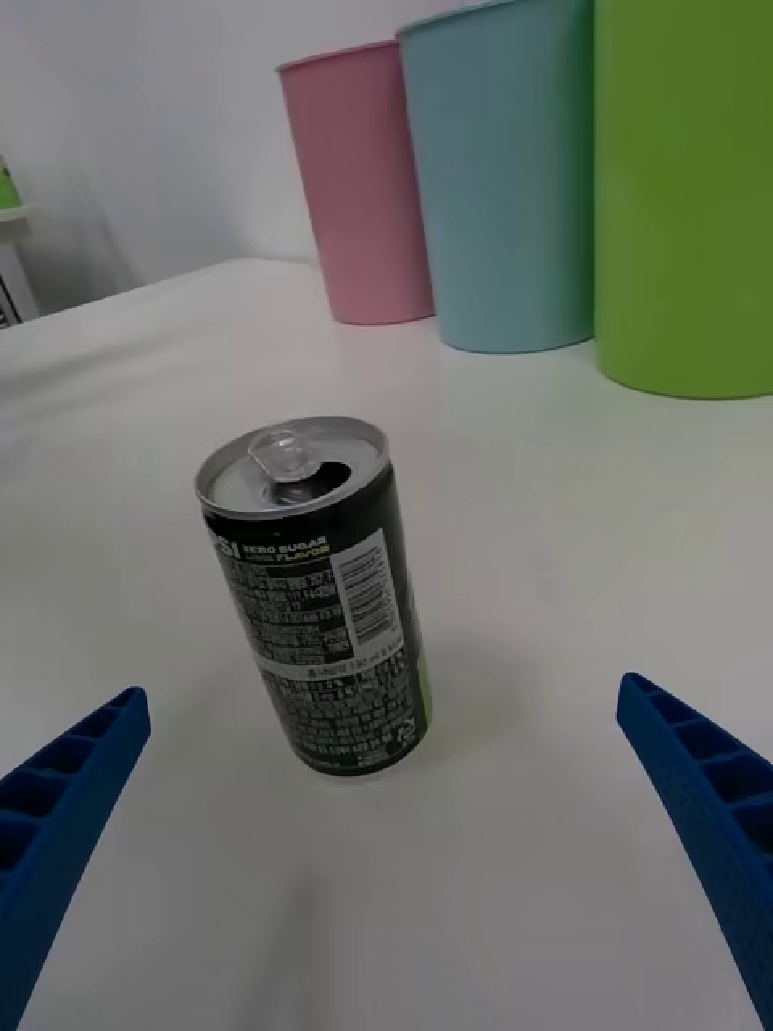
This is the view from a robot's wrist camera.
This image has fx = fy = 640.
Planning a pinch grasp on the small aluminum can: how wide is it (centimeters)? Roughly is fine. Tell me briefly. Roughly 5 centimetres.
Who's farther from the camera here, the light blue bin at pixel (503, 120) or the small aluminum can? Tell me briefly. The light blue bin lies farther out.
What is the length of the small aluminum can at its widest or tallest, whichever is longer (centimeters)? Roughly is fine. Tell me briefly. I'd say 11 centimetres.
